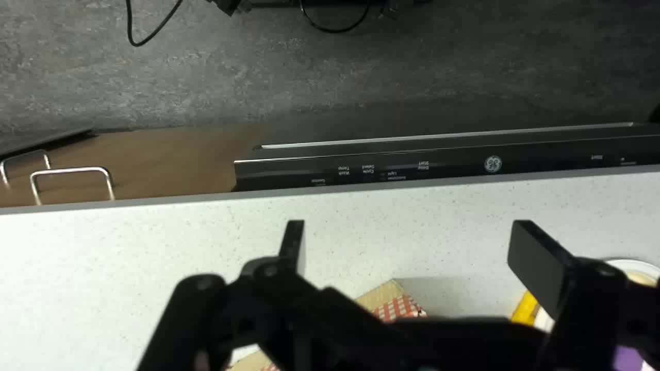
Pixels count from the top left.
Question: If I'm looking through this camera, how far away is point 196,201, in m? Leave out the unit.
Answer: 0.410

Question: Checking: how far is point 169,116 from my camera right now, in m? Leave out the unit.
Answer: 1.195

Question: I need to know: is point 98,89 nearer the camera than the white counter at 155,267 is? Yes or no?
Answer: no

